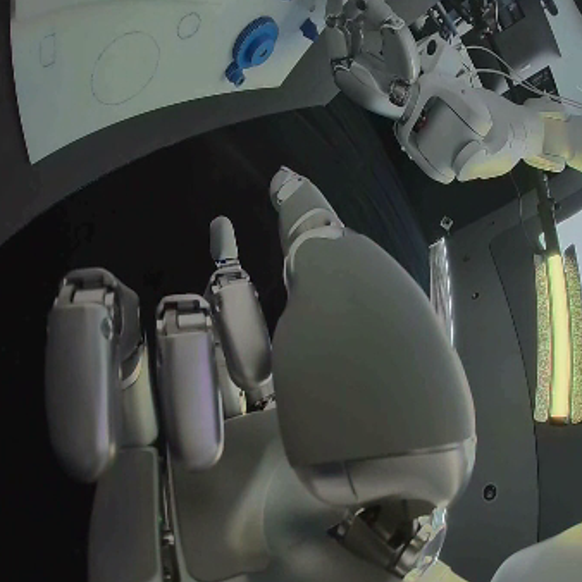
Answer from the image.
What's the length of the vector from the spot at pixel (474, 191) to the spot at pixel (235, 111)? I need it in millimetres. 2765 mm.
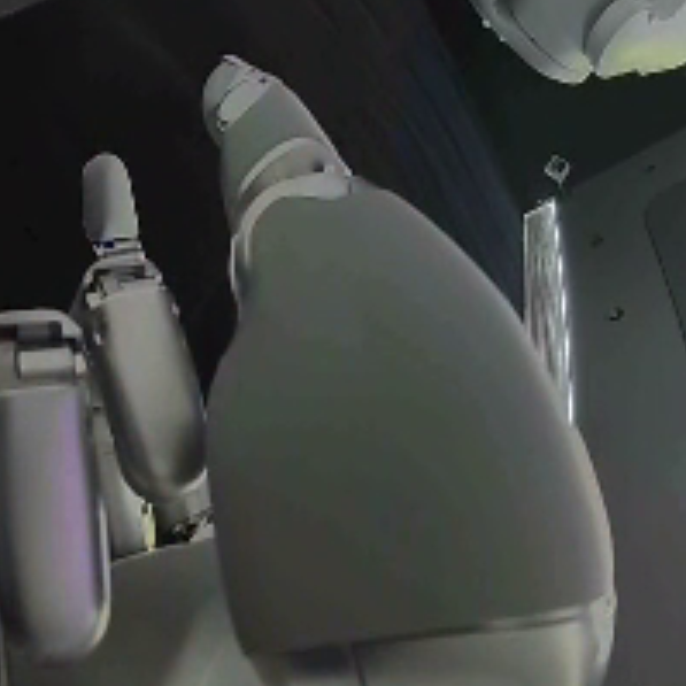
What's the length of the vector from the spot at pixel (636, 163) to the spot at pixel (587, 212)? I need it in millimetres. 395 mm.
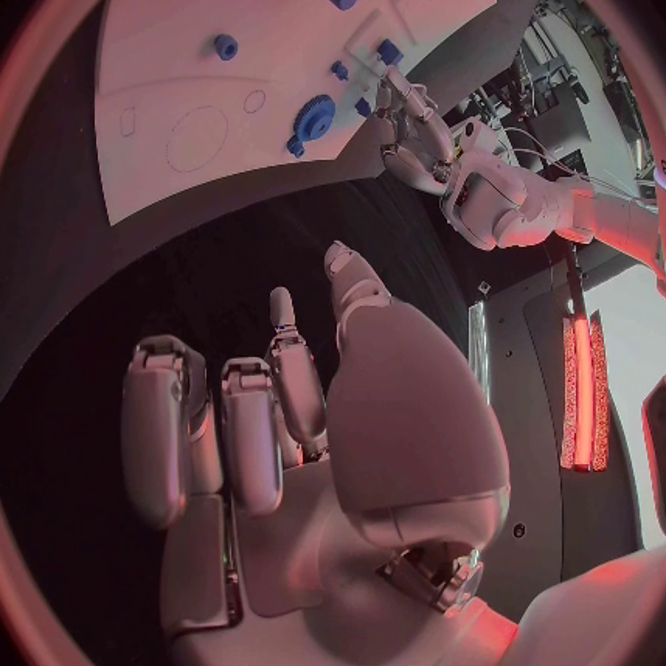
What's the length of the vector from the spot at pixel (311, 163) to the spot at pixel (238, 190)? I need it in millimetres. 156 mm.
